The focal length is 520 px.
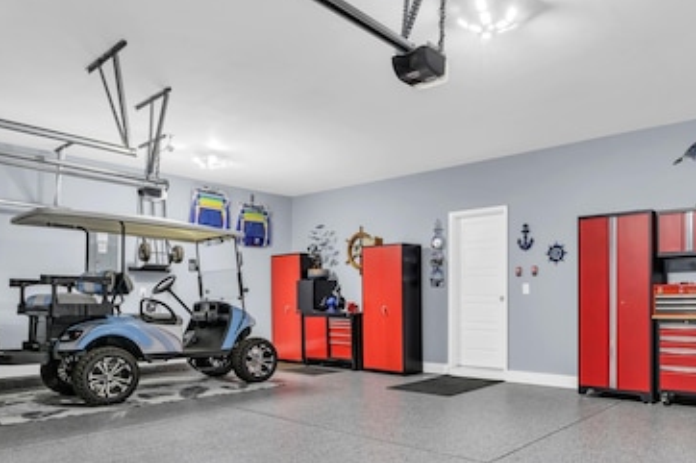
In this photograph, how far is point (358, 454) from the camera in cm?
346

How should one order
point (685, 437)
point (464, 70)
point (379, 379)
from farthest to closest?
point (379, 379) → point (464, 70) → point (685, 437)

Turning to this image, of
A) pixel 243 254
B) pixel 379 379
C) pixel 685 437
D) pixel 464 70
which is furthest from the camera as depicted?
pixel 243 254

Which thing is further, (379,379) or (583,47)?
(379,379)

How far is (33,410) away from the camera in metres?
5.38

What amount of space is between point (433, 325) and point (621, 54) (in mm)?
4530

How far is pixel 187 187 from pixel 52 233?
6.40 ft

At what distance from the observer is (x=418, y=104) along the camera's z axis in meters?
5.26

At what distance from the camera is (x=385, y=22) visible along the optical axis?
12.3 ft

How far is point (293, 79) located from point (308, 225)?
4935 millimetres

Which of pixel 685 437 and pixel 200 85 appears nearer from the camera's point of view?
pixel 685 437

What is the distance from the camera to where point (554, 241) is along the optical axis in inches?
243

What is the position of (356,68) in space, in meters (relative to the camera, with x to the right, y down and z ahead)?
(0.11, -1.31, 4.53)

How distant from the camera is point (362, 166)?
7.71 metres

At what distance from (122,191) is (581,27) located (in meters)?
6.40

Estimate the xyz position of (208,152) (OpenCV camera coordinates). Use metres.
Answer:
(-1.70, -0.96, 7.28)

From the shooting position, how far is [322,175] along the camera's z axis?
8.33 m

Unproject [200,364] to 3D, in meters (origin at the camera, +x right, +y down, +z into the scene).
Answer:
(-1.86, 1.77, 7.15)

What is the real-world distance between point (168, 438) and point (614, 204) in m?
5.04

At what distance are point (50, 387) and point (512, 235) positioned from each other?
18.5 ft

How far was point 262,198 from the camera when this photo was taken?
31.6 ft

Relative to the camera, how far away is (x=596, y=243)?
539 cm
